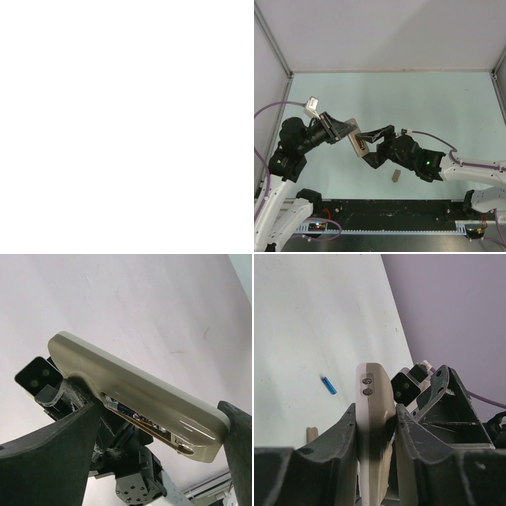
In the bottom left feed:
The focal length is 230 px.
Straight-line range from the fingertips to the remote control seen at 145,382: 31 mm.
